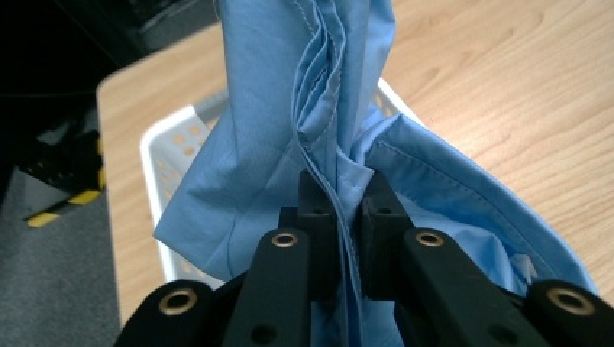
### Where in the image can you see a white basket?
(171, 136)

